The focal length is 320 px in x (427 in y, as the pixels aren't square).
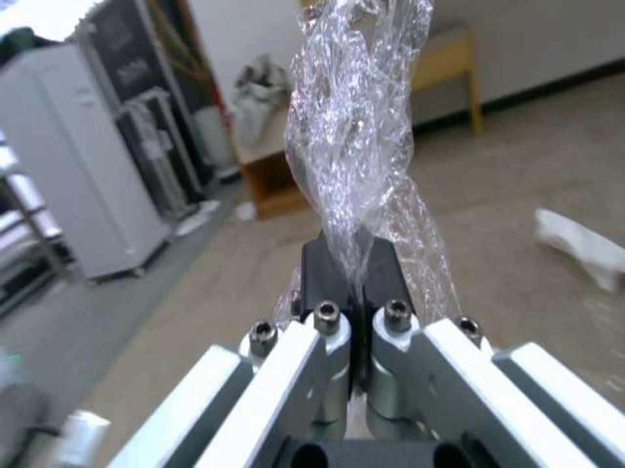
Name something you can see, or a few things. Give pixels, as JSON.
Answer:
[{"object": "crumpled clear plastic wrapper", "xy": [355, 149]}]

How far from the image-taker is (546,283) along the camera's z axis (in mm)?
829

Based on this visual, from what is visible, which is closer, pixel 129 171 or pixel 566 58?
pixel 566 58

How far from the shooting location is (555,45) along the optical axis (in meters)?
1.532

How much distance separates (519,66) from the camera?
1611 millimetres

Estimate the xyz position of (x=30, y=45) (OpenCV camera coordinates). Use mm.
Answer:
(-1581, -798, 1761)

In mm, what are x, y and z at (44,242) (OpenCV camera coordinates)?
(-2210, 40, 2583)

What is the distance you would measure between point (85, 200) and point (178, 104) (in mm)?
975

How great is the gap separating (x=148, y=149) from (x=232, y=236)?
2.944ft

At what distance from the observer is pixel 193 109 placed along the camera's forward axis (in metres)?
2.684

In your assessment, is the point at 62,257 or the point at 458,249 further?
the point at 62,257

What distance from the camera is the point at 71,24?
2.473m

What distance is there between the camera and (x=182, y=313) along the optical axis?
4.836 ft

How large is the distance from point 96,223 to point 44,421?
0.951 meters

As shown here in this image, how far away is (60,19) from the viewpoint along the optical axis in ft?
8.114

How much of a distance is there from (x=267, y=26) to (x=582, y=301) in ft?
5.964

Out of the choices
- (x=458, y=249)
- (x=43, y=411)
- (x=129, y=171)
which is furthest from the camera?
(x=129, y=171)

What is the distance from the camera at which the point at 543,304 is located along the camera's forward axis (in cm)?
79.1
